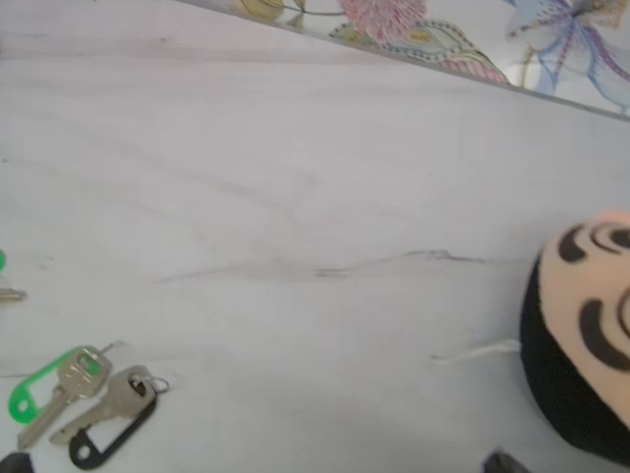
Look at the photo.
(1) How far is pixel (512,275) from where the picture was taken? Reply in plain English.
Solution: That's 32.1 cm.
(2) what depth is the bench at (323,187) at
Reply in plain English.
Solution: The depth is 34.9 cm.
(3) Please estimate how far pixel (512,275) lies from the bench at (323,187). Reply in plain English.
Solution: My estimate is 13.9 cm.
(4) How far does the camera sit from pixel (407,200)? Reply in plain English.
Solution: About 35.1 cm from the camera.
(5) Straight-line distance, pixel (116,273) to the keys at (75,379)? Reply in plain English.
Solution: roughly 6.7 cm
(6) Is pixel (267,153) at less than 90 cm from the camera? True or false?
Solution: true
(7) How far is the keys at (75,379) from me, looking through this camera? Reply in plain English.
Solution: The depth is 23.4 cm.
(8) how much farther is pixel (425,197) compared to pixel (580,457)
Reply in plain English.
Solution: That's about 10.0 cm.
